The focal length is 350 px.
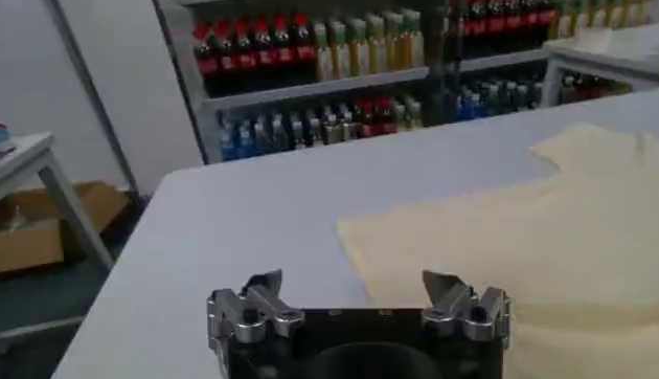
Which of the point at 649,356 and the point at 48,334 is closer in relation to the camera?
the point at 649,356

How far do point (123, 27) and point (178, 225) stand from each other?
5.472 feet

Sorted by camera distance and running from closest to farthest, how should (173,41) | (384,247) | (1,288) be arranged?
(384,247) → (173,41) → (1,288)

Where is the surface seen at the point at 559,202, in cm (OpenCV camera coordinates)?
(28.8, 1.6, 42.7)

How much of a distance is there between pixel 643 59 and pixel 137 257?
1.28 meters

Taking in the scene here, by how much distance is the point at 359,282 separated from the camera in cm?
35.0

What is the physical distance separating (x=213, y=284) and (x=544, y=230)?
371 millimetres

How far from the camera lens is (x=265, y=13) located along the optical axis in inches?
58.28

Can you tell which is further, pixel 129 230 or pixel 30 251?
pixel 129 230

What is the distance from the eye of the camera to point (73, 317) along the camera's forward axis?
4.348ft

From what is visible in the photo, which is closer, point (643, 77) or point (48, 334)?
point (643, 77)

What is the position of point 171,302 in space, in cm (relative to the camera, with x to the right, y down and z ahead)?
(-16.3, 11.6, 35.5)

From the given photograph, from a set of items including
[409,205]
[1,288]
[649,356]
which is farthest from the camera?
[1,288]

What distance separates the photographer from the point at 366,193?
0.49 meters

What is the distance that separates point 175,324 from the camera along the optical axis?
32.9cm

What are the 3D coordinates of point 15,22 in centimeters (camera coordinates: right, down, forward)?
(-145.9, -77.4, 162.5)

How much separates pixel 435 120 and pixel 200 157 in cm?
135.4

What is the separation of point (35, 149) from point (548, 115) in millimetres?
1179

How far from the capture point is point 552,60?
1240mm

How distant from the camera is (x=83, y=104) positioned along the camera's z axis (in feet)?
5.96

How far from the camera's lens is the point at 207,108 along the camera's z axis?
1323 mm

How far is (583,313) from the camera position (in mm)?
287

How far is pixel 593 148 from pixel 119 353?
2.223ft
